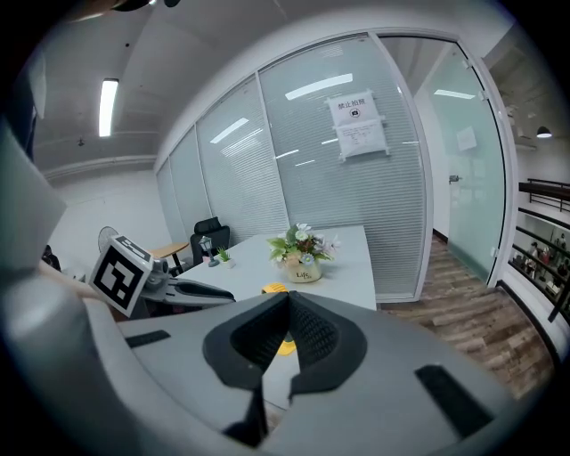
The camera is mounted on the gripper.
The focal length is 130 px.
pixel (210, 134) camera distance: 132.7cm
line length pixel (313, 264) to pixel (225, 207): 137.4cm
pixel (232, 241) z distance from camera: 158.2cm
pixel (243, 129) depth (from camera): 111.8cm
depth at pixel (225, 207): 147.9cm
